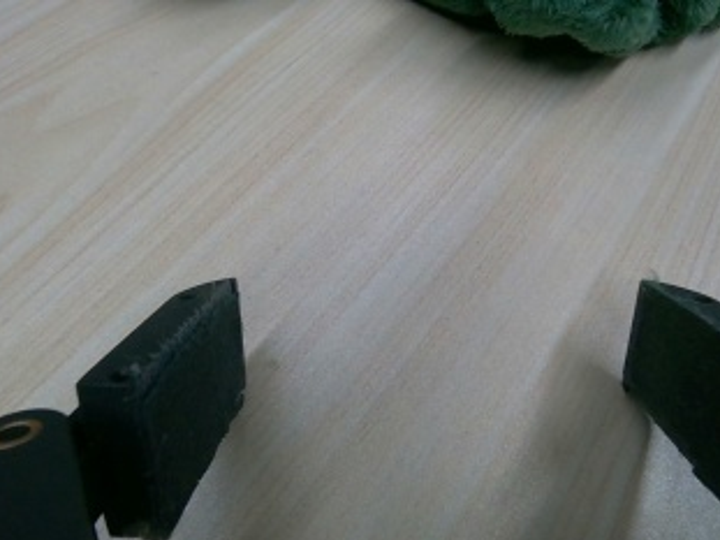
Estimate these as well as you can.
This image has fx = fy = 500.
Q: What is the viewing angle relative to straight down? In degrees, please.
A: 29 deg
